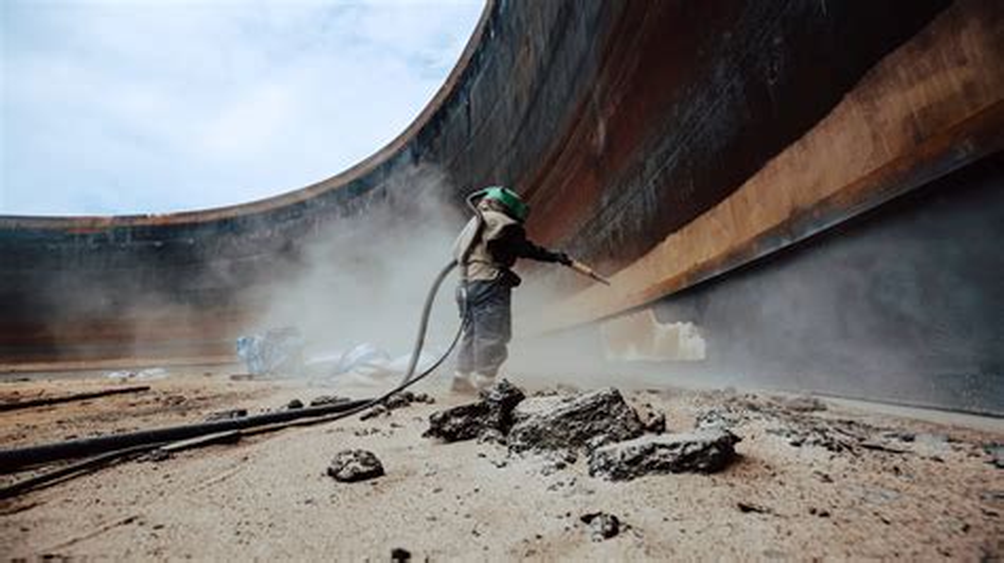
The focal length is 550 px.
From the lens, the worker at pixel <492, 284> is about 15.6 feet away.
Seen from the camera, the point at <714, 458> lies at a depth of 7.0 feet.
Comparing how far the point at <81, 449> and the point at <697, 468> are from the camera, the nearer is the point at <697, 468>.
The distance from the camera to the point at <998, 123> comes out to 7.2 feet.
